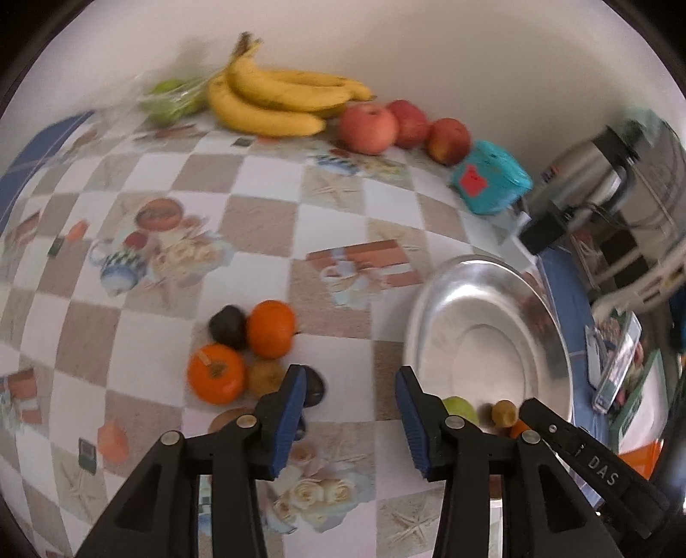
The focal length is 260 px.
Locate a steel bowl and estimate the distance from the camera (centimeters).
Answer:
(553, 326), 23.7 centimeters

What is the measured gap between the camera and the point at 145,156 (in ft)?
0.656

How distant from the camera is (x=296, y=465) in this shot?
5.71 inches

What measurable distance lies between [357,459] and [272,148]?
1.020 ft

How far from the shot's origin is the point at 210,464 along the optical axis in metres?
0.062

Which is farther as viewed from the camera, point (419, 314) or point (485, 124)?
point (485, 124)

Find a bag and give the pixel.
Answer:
(171, 100)

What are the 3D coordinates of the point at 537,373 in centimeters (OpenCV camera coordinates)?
(21.8, 8.2, 23.7)

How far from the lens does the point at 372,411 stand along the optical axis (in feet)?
0.575

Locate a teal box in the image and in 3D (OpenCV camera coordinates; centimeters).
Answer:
(491, 180), at (18.1, -15.3, 27.1)

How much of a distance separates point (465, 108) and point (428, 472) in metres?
0.501

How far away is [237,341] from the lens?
153mm

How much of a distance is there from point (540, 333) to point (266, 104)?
41.6 cm

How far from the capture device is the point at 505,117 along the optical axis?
33.0cm

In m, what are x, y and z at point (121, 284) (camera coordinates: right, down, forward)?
(-0.179, -0.014, 0.151)

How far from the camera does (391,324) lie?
0.208 metres

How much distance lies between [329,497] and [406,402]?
0.349ft

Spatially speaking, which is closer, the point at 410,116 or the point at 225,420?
the point at 225,420

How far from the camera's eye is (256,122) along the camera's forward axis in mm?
239

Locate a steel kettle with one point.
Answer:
[591, 176]

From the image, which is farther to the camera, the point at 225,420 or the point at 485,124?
the point at 485,124
